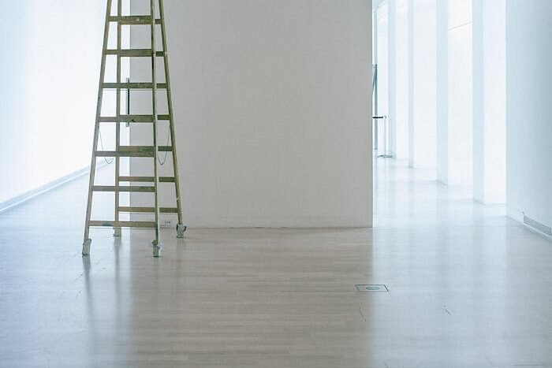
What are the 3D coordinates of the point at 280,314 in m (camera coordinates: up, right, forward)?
(-0.73, 0.02, 4.54)

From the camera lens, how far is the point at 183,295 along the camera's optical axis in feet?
16.4

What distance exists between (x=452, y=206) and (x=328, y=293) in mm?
4440

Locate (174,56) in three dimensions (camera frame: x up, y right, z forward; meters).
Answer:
(1.24, -0.98, 7.79)

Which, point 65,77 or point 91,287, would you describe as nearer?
point 91,287

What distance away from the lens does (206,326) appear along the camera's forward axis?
4.29 m

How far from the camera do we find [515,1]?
8078 millimetres

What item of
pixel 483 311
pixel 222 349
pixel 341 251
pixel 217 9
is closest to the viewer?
pixel 222 349

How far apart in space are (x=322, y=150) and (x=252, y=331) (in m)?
3.86

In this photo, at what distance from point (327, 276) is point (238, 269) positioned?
0.67 meters

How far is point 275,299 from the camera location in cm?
490

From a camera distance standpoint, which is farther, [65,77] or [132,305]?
[65,77]

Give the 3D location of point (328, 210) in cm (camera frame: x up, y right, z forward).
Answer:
(-25, 51, 783)

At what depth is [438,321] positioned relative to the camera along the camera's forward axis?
436 centimetres

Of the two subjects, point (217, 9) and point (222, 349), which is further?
point (217, 9)

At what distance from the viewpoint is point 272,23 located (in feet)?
25.6

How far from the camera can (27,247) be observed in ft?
22.1

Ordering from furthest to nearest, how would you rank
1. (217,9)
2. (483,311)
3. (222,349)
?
(217,9)
(483,311)
(222,349)

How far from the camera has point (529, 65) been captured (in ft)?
25.3

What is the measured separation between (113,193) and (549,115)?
581 cm

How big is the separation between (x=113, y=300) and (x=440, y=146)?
8.13 metres

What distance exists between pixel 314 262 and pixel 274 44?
8.65 ft

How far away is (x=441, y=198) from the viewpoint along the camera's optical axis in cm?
988
